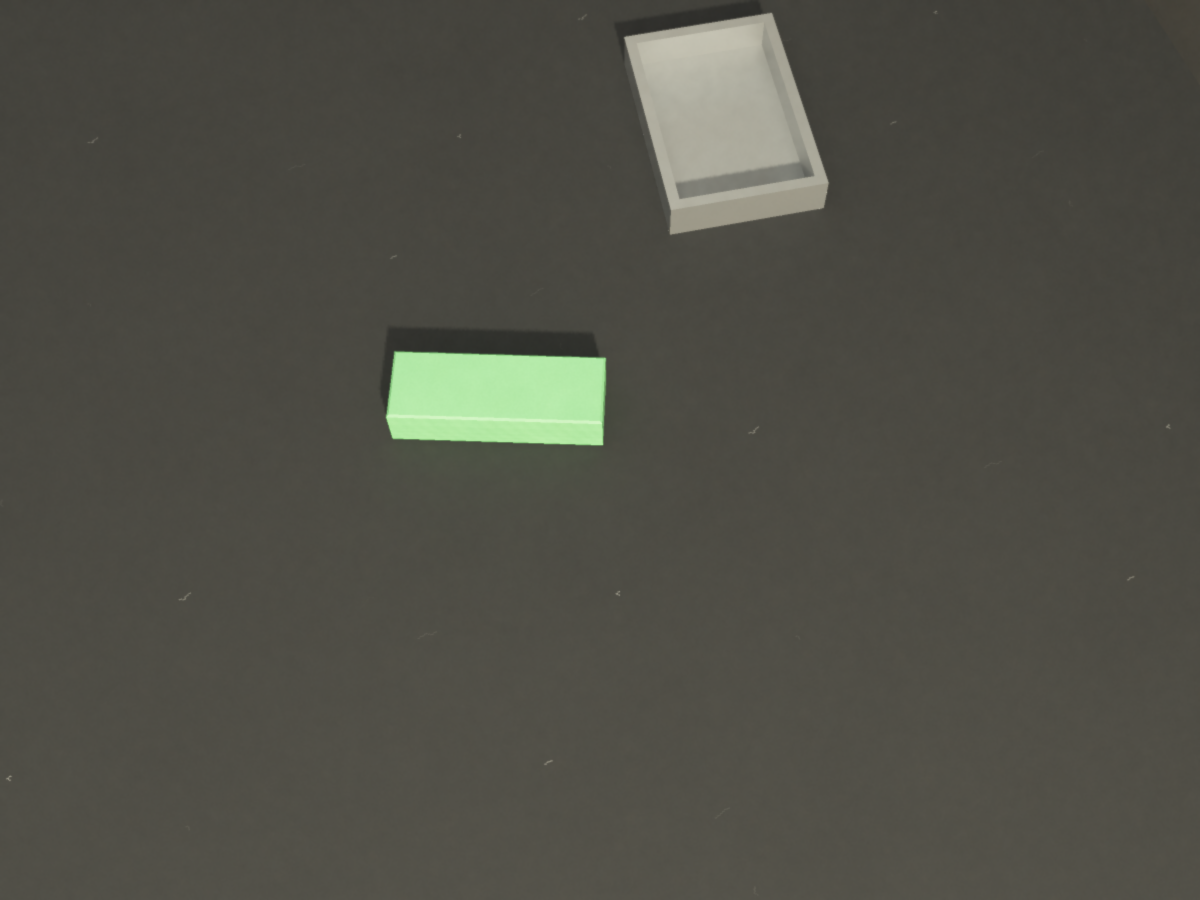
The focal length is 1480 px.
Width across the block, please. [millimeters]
33
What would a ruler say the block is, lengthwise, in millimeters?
81
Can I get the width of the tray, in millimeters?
67
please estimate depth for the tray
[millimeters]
629
